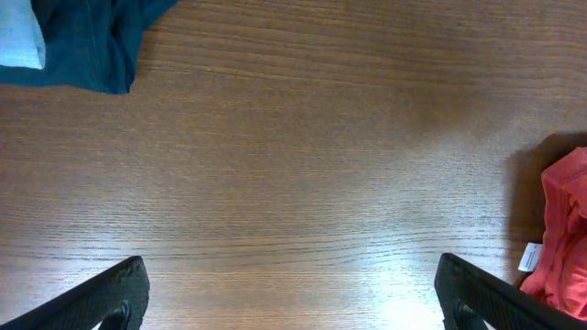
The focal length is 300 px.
Panning which way, right or left, would carry the small white tag at (530,258) out of view before it ever reaches the centre? Format: JSON
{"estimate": "left"}

If you pull the navy garment at (93,28) toward the centre of the photo, on which side of it are you, left or right? Format: JSON
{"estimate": "right"}

